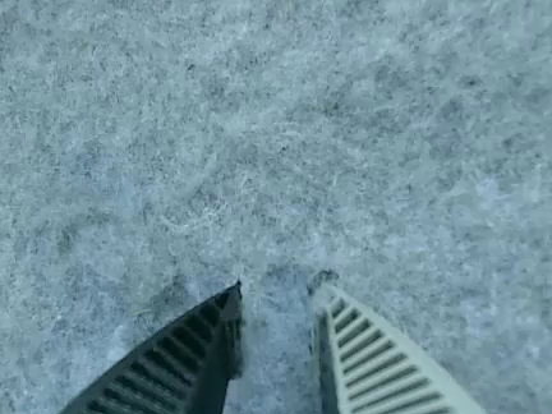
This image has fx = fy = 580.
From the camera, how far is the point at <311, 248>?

12.8 cm

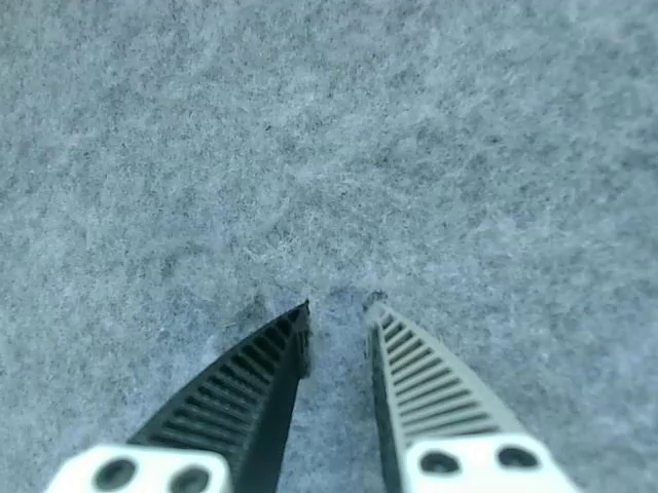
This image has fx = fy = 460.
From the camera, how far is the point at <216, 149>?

14.8 cm

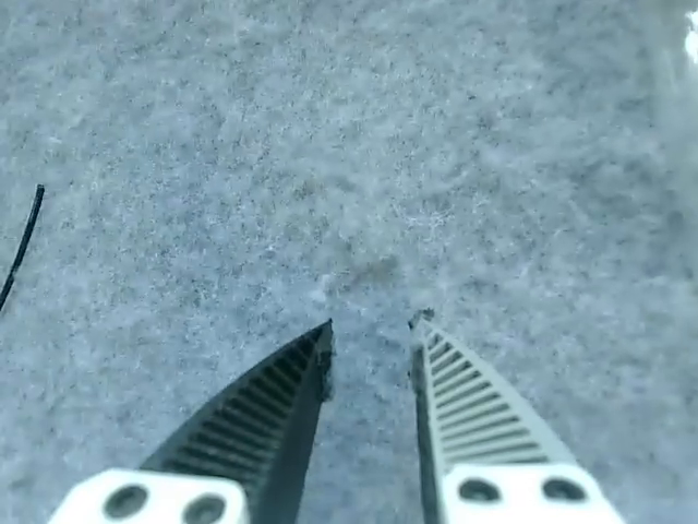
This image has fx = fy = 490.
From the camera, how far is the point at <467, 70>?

14.3 cm

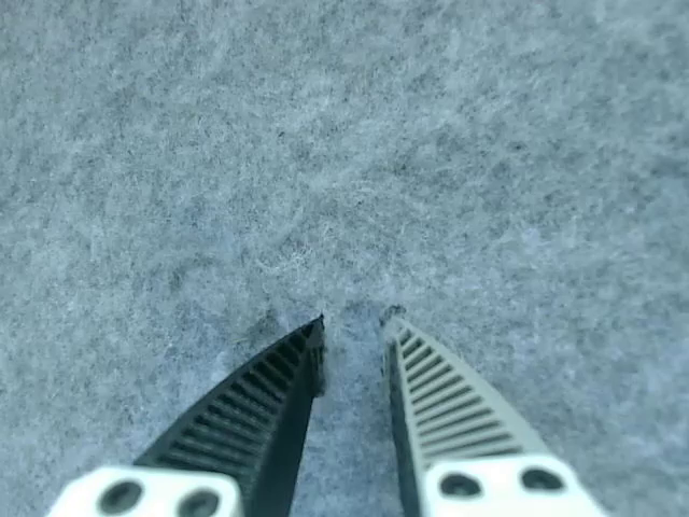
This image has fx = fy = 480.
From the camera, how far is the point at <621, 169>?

10.6 cm

